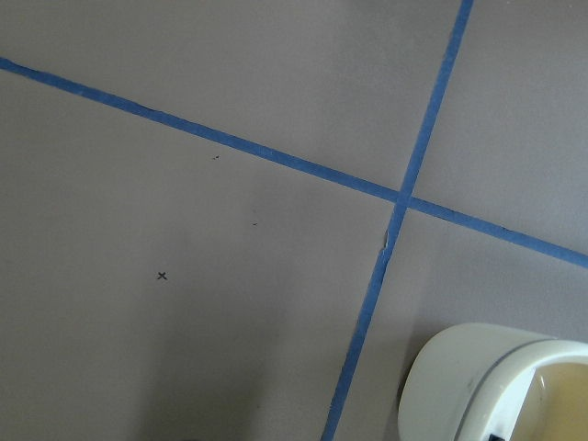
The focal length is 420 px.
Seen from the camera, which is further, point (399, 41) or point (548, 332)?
point (399, 41)

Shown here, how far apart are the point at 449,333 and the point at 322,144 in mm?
179

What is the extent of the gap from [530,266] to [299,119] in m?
0.227

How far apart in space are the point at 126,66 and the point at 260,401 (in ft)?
0.985

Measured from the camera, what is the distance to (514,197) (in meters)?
0.354

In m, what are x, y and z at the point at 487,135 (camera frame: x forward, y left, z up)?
(0.359, -0.163, 0.071)

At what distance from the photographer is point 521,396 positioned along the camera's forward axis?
21.5 centimetres

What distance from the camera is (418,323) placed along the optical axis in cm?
34.2

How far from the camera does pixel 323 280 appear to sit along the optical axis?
34.4 centimetres

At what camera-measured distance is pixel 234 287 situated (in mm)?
343

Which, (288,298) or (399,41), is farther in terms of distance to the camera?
(399,41)

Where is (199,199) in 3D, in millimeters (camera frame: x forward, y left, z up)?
(350, 79, 16)

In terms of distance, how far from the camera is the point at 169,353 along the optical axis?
1.104ft

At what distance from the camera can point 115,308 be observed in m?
0.340

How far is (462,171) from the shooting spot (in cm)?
35.6

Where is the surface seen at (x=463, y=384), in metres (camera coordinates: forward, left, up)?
(0.236, -0.093, -0.092)

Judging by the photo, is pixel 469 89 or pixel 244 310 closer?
pixel 244 310

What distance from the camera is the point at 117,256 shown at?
344 millimetres

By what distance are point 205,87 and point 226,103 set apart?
0.023 m

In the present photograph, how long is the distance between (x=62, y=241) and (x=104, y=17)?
0.197 m
